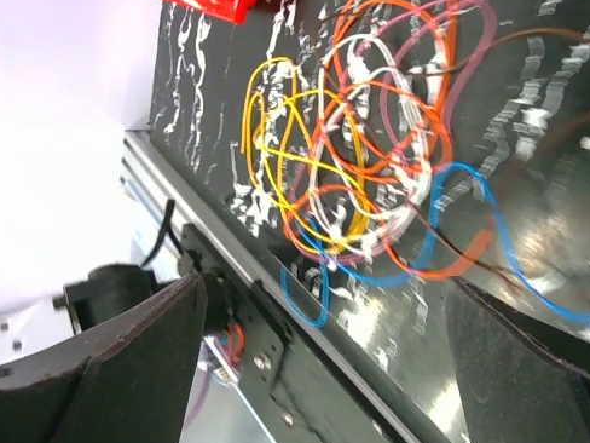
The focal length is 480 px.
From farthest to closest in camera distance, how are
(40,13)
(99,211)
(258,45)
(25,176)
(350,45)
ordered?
(99,211) → (25,176) → (40,13) → (258,45) → (350,45)

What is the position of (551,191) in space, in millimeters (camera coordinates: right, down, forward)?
(126, -15, 223)

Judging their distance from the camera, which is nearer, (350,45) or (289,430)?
(350,45)

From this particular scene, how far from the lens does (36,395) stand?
0.216 ft

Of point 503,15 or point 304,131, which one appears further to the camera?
point 304,131

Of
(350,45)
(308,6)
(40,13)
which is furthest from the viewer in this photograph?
(40,13)

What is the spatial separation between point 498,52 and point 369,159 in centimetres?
10.6

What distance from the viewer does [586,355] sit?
8.0 centimetres

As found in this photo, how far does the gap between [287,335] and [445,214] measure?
0.20 meters

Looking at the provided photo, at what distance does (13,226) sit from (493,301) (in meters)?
0.69

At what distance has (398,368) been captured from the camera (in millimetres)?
318

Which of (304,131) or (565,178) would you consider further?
(304,131)

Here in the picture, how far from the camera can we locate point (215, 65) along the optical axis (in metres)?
0.46

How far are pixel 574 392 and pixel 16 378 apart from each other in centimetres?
8.5

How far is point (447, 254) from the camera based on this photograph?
27.5 cm

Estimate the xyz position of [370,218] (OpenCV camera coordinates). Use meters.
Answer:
(0.052, -0.002, 0.320)

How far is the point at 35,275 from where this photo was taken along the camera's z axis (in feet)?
2.34

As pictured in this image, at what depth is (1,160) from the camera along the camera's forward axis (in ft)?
1.97

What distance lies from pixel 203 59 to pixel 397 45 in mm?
247

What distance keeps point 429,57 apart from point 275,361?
0.937 ft

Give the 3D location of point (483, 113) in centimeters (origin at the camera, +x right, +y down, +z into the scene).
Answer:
(10.1, -5.8, 24.7)

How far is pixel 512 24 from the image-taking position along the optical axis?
22.9 cm

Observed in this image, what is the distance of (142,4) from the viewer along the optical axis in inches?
23.04
